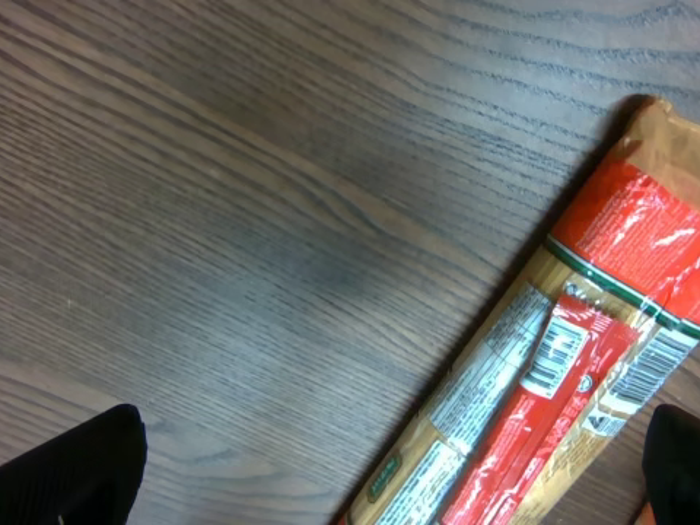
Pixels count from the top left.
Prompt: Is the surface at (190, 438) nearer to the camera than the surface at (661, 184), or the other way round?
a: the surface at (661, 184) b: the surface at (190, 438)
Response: a

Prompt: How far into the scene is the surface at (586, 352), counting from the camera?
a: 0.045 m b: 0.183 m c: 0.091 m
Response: b

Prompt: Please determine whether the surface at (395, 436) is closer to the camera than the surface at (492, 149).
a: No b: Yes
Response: a

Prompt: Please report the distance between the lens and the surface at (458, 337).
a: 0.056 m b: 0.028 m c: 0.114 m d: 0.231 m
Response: d

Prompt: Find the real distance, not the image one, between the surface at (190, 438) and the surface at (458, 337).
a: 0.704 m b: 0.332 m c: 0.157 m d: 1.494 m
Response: c

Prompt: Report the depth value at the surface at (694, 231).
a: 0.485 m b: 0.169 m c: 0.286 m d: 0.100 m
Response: b

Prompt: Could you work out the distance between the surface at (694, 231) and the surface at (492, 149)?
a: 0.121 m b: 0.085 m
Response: b

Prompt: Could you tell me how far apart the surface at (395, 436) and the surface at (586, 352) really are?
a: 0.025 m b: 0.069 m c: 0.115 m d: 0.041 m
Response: c

